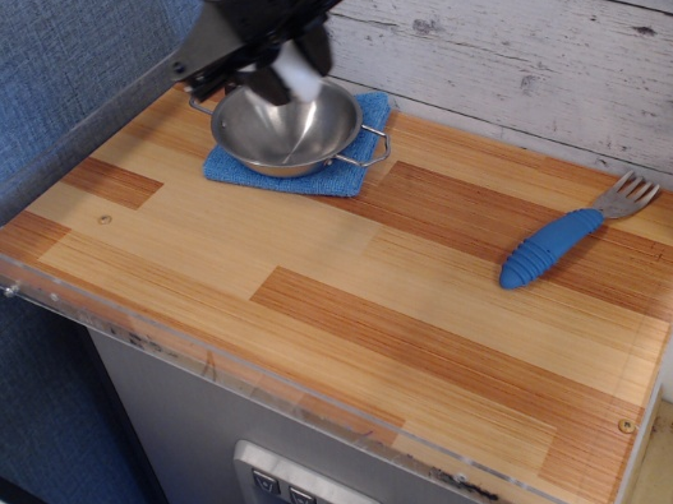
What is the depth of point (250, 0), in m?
0.35
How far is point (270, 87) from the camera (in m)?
0.41
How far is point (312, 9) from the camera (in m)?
0.39
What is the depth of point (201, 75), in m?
0.39
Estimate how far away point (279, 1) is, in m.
0.36
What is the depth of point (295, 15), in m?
0.39
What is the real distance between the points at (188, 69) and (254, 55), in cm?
3.5
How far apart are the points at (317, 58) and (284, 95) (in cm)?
2.8
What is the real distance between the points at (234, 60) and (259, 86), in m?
0.02
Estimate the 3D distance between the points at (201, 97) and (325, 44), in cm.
7.0
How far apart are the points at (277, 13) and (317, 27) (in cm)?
2.8
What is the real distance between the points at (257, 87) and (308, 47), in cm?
3.3
